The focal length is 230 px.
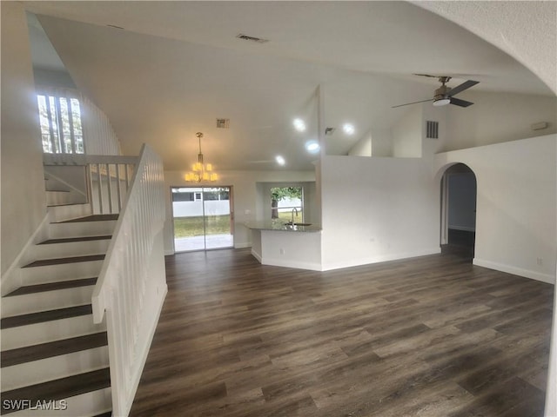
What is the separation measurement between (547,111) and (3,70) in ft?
26.0

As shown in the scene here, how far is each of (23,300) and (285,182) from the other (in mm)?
6877

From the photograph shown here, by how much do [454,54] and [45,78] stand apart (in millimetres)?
7084

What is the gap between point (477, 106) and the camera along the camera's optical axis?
536 cm

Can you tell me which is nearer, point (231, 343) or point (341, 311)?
point (231, 343)

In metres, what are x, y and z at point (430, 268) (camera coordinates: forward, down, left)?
(4.95, 1.29, -3.27)

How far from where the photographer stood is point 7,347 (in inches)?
70.0

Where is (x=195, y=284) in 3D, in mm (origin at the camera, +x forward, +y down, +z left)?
(4453, 1476, 1611)

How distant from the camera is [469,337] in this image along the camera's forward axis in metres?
2.62

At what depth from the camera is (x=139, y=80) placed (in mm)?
4039

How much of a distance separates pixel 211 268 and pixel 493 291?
5408mm

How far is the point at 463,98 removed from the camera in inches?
212

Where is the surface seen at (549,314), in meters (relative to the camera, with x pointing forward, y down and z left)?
(3.02, 1.40, -3.57)

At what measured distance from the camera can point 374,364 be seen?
88.7 inches

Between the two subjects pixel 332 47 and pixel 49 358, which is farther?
pixel 332 47

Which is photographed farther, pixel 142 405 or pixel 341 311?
pixel 341 311

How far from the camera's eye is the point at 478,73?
291 centimetres

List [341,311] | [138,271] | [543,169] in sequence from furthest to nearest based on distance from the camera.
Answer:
[543,169] → [341,311] → [138,271]

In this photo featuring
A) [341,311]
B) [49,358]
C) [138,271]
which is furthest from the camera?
[341,311]

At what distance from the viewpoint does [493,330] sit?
2730mm

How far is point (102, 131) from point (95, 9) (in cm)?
294

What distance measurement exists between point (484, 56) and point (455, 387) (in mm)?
3152

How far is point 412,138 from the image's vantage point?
5984 mm
